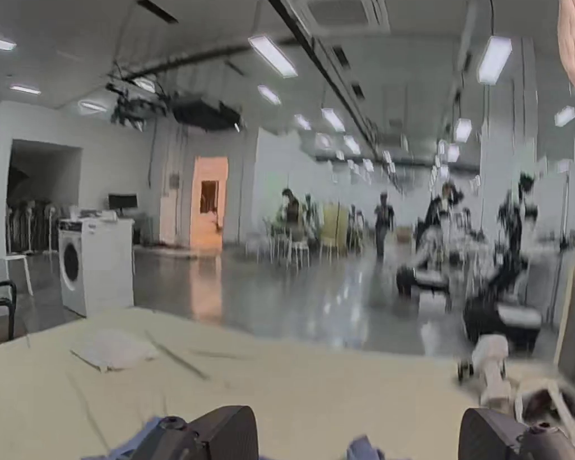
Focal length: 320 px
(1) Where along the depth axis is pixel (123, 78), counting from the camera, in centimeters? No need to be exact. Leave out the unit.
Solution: 605
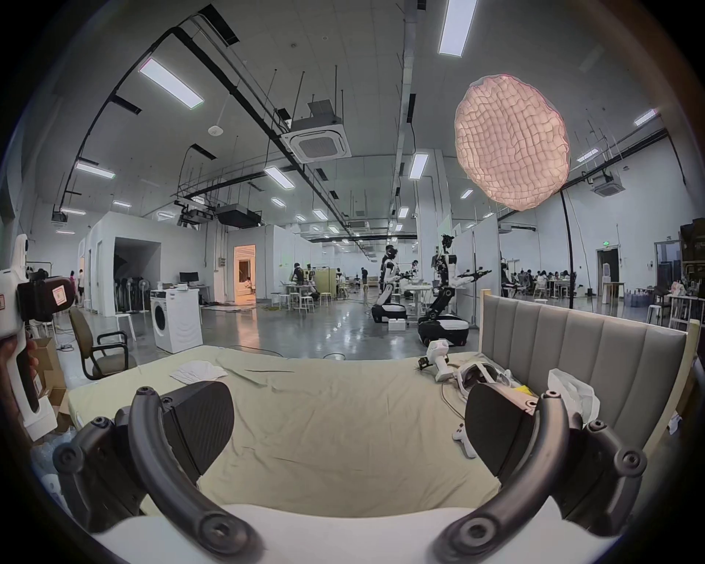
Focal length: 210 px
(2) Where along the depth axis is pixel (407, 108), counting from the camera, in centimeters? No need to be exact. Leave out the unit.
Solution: 308
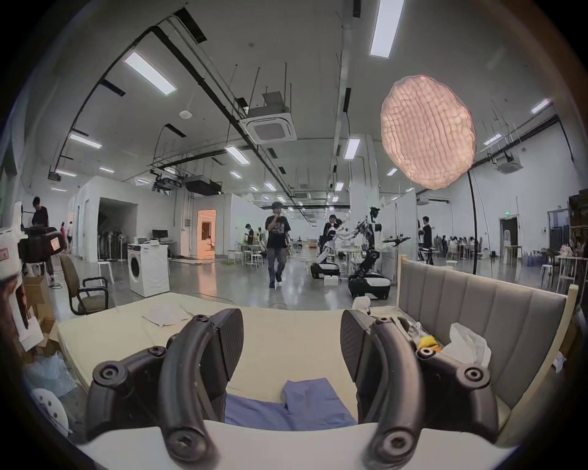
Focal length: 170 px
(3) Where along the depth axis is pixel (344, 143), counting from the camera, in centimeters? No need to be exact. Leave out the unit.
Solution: 641
